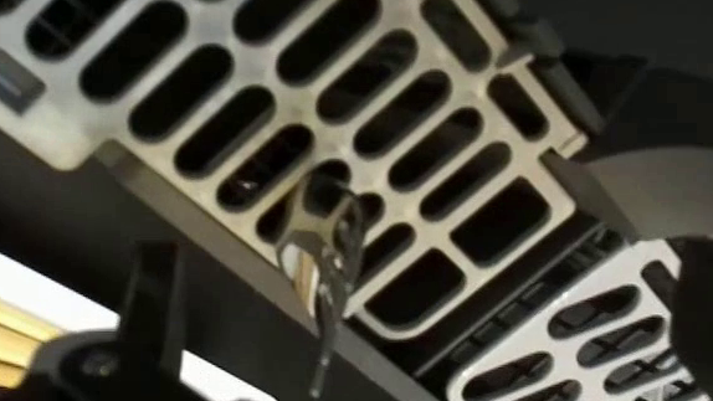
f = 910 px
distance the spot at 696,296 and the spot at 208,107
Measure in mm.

92 mm.

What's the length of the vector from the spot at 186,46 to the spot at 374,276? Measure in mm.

72 mm.

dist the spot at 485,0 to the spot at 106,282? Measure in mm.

185 mm.

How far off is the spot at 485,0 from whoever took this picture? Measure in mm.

179 mm.

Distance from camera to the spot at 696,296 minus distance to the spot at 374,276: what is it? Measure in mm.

-48 mm.

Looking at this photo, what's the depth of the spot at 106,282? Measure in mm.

310 mm.

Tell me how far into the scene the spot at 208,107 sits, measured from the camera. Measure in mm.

170 mm.

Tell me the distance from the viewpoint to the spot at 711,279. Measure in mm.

154 mm.

